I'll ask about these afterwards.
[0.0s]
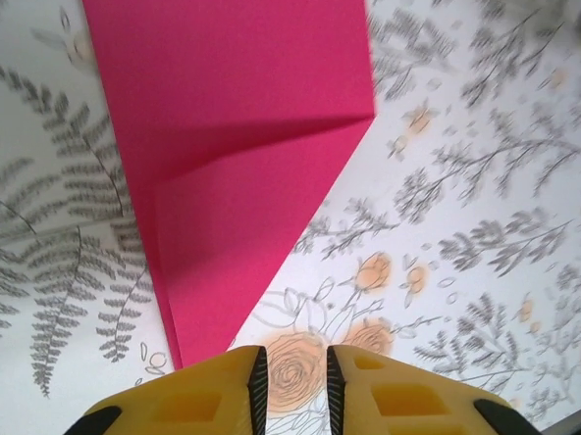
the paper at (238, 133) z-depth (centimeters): 13.2
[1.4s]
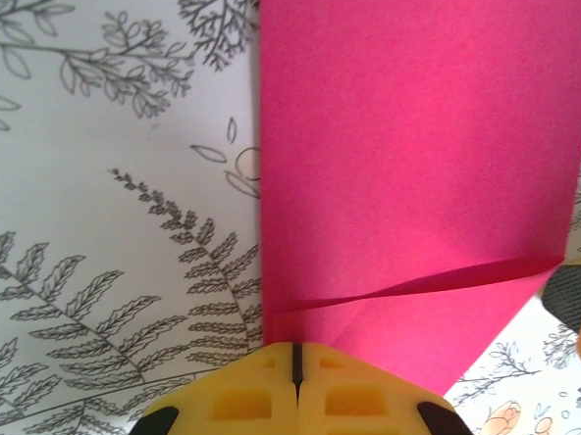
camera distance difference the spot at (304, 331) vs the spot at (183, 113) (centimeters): 2.1
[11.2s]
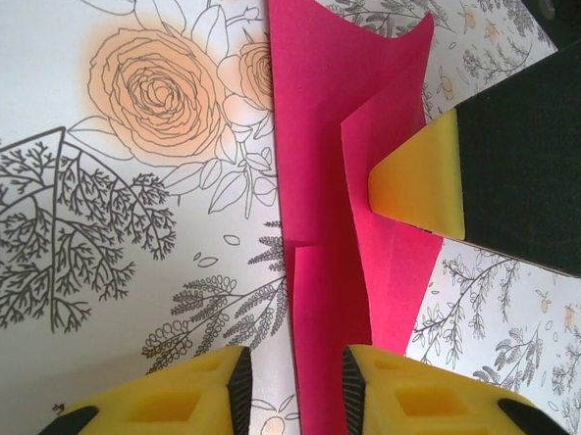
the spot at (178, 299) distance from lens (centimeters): 10.2
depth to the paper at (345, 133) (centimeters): 13.1
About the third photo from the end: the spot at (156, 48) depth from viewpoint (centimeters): 11.6
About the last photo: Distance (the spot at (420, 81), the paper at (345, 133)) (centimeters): 6.4
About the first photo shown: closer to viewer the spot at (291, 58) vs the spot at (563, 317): spot at (291, 58)
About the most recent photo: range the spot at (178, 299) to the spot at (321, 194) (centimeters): 6.1
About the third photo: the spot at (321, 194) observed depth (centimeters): 13.6
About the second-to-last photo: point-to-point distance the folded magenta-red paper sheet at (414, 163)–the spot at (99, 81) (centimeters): 7.2
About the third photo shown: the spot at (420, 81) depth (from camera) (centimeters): 17.0
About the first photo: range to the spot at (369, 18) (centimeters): 14.7
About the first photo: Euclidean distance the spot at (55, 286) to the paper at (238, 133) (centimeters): 7.6
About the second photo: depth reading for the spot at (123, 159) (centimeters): 7.5
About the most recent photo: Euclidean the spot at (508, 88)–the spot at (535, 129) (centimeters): 1.2
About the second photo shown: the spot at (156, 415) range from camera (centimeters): 6.0
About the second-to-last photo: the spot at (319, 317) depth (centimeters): 9.8
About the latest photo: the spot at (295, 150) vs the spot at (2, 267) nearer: spot at (2, 267)
